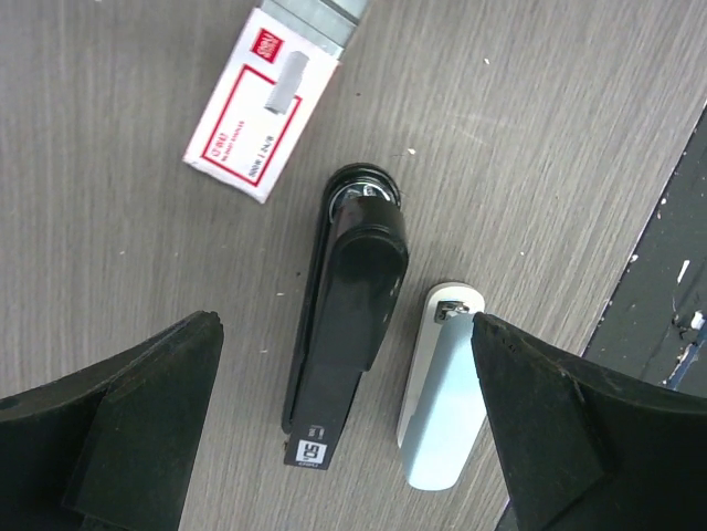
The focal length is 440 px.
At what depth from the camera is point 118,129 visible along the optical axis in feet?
0.620

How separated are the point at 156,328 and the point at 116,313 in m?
0.021

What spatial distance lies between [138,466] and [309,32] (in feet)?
0.524

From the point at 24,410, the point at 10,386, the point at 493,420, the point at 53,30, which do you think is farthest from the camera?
the point at 10,386

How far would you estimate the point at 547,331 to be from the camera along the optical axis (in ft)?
0.775

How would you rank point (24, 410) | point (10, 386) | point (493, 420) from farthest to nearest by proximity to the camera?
point (10, 386)
point (493, 420)
point (24, 410)

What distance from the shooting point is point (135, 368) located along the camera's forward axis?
93 mm

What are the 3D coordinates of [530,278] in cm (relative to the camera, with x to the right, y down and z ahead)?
(9.2, 0.5, 22.5)

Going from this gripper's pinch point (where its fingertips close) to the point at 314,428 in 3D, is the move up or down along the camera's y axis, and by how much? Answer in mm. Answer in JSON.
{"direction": "down", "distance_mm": 55}

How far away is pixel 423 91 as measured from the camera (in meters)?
0.190

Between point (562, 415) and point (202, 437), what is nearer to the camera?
point (562, 415)

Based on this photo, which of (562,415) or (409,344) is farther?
(409,344)

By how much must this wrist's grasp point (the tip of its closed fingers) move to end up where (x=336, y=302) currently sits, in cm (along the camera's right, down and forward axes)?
(-0.3, -0.6, 0.3)

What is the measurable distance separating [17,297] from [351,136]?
18.2 centimetres

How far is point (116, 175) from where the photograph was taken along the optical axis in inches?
7.70

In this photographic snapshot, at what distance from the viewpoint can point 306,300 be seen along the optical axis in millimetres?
219

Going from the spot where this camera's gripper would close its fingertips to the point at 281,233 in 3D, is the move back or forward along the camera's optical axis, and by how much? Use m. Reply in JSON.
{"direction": "forward", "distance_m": 0.060}

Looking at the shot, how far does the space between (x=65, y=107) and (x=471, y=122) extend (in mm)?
177

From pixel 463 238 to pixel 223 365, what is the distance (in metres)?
0.142

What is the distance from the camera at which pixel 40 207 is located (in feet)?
0.651

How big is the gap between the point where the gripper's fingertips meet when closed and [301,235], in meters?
0.073

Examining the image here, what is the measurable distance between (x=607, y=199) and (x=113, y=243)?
241 mm

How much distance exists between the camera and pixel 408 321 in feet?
0.753

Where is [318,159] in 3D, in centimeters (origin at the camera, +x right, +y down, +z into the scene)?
(-1.6, -4.9, 19.8)

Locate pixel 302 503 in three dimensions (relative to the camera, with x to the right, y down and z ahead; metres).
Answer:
(-0.033, 0.148, 0.270)

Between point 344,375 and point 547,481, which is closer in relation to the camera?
point 547,481

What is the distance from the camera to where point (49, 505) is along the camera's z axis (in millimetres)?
66
